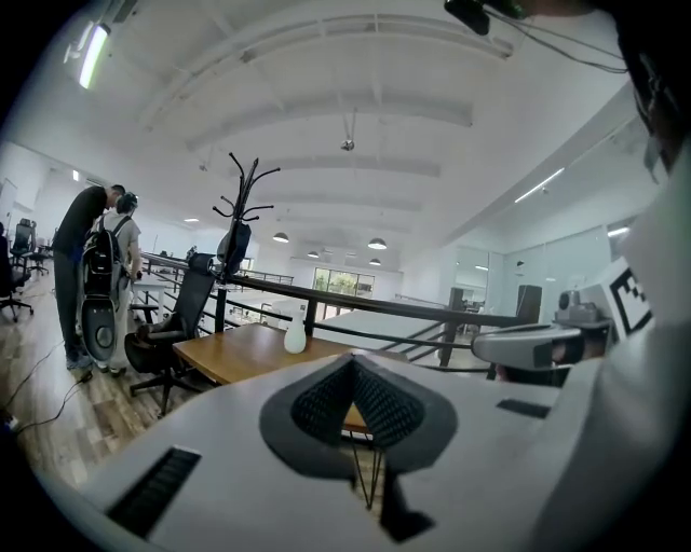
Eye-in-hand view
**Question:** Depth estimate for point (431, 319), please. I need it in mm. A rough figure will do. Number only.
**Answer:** 952

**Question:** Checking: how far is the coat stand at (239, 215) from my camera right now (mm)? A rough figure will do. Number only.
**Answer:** 760

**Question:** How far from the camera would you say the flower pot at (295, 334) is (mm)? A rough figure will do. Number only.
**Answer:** 715

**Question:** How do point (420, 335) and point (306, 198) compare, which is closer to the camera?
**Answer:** point (420, 335)

